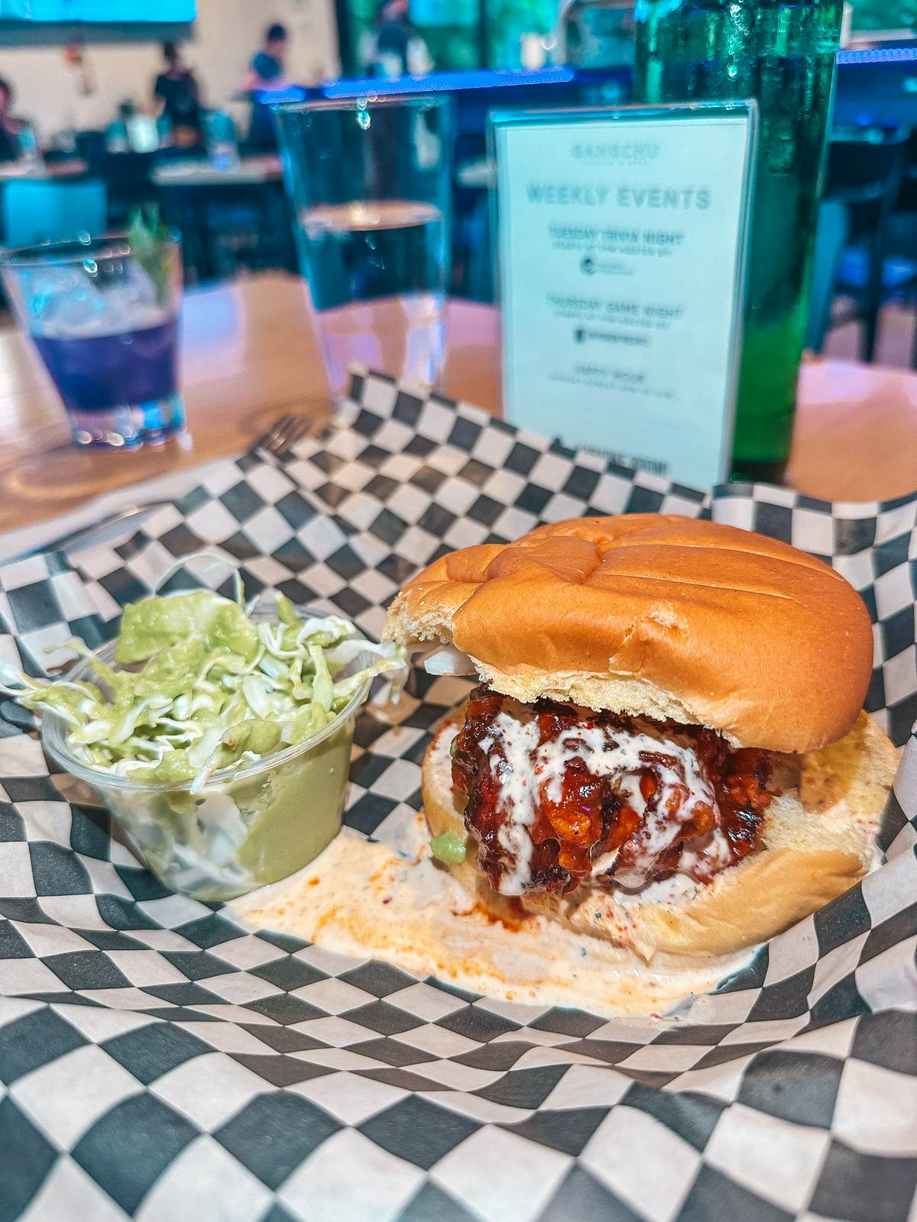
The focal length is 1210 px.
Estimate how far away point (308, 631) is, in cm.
34.7
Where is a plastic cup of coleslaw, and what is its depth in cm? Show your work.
Position in the image: (228, 804)
Endpoints: (56, 763), (342, 800)
Span in the image = √((342 − 56)² + (800 − 763)²) = 288 px
Physical span ≈ 7.6 cm
Depth = focal length × physical span ÷ span in the image = 1210 × 7.6 ÷ 288 = 31.9 cm
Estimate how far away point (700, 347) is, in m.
0.383
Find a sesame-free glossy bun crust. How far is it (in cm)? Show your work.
Position in the image: (657, 627)
Endpoints: (403, 590), (870, 657)
Span in the image = √((870 − 403)² + (657 − 590)²) = 472 px
Physical span ≈ 11.4 cm
Depth = focal length × physical span ÷ span in the image = 1210 × 11.4 ÷ 472 = 29.2 cm
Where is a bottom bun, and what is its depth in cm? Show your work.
Position in the image: (735, 896)
Endpoints: (468, 889), (874, 834)
Span in the image = √((874 − 468)² + (889 − 834)²) = 410 px
Physical span ≈ 10.3 cm
Depth = focal length × physical span ÷ span in the image = 1210 × 10.3 ÷ 410 = 30.4 cm
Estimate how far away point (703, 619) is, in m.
0.282
